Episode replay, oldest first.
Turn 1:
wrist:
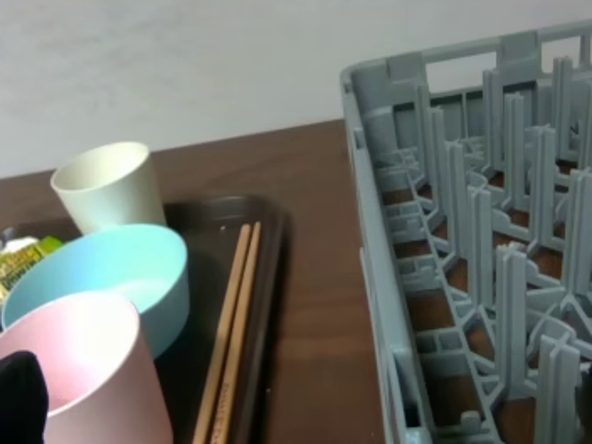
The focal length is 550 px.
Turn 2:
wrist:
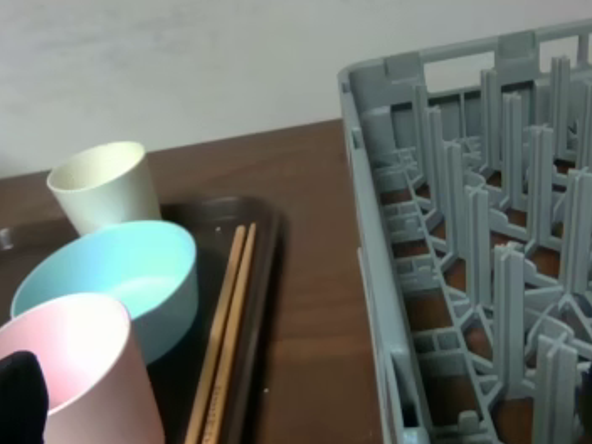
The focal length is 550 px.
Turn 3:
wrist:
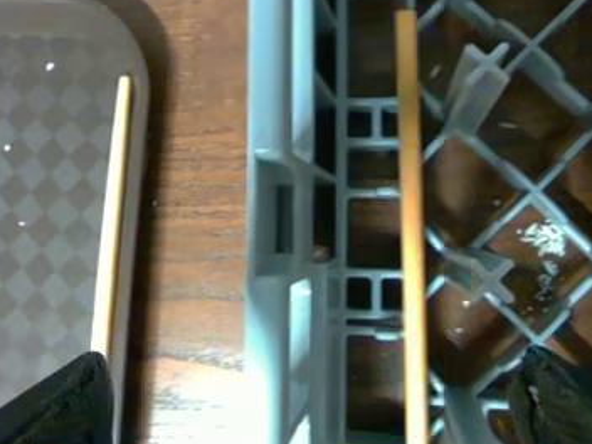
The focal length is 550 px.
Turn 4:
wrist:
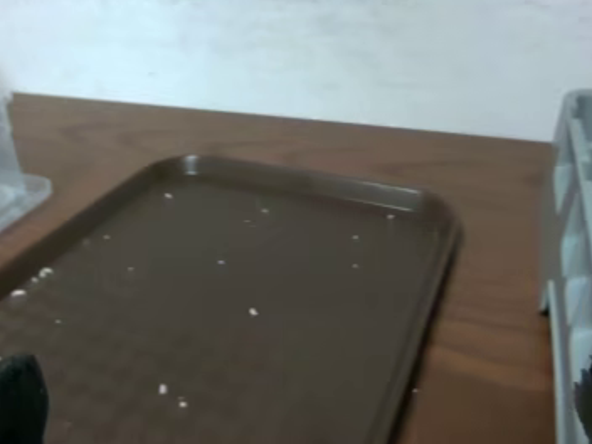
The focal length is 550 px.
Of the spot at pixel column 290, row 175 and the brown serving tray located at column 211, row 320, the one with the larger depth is the spot at pixel column 290, row 175.
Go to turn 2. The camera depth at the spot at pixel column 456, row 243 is 14.0 in.
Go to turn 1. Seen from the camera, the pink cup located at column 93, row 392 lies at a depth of 8.6 in.
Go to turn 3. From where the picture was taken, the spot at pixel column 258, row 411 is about 5.3 in away.
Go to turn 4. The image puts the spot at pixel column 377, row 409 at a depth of 11.8 in.
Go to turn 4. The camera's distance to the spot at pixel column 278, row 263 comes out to 16.2 in.
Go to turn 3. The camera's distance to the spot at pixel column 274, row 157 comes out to 5.4 in.
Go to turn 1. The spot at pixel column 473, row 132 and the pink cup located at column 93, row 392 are 14.4 in apart.
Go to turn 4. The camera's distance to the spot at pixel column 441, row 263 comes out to 15.5 in.
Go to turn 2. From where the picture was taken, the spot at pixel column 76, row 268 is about 15.2 in away.
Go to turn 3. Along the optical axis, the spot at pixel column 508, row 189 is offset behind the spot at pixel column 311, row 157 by 1.8 in.
